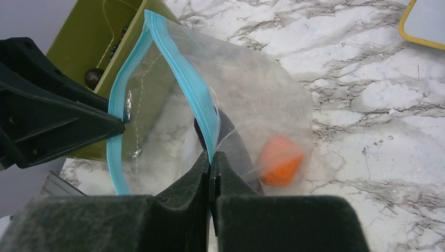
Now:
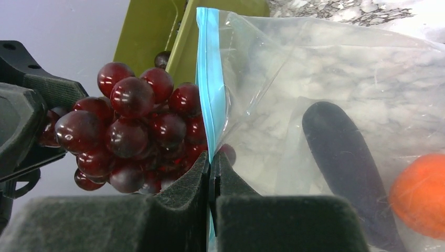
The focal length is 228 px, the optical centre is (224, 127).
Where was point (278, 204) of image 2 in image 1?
on the gripper
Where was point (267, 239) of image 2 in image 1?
on the gripper
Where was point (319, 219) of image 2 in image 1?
on the gripper
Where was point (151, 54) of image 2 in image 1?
[81, 70]
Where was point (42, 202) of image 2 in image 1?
on the gripper
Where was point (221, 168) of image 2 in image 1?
on the gripper
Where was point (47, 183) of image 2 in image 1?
out of view
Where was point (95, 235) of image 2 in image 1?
on the gripper
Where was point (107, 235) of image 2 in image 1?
on the gripper
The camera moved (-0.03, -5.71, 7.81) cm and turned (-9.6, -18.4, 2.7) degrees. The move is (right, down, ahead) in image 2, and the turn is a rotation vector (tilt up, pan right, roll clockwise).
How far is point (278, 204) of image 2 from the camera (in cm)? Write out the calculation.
Match in image 1: it moves with the camera, so can't triangulate
Depth: about 3.3 cm
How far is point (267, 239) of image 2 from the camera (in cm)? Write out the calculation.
Match in image 1: it moves with the camera, so can't triangulate
Depth: about 3.0 cm
